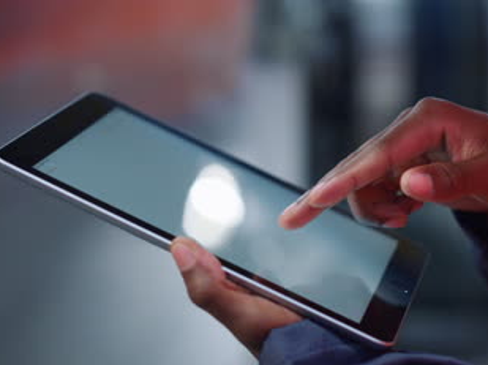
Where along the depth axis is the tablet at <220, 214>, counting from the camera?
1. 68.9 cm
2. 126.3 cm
1. 68.9 cm

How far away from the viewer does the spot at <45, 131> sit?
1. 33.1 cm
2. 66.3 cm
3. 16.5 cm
2. 66.3 cm

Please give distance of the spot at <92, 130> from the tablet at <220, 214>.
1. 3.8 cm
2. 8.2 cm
2. 8.2 cm

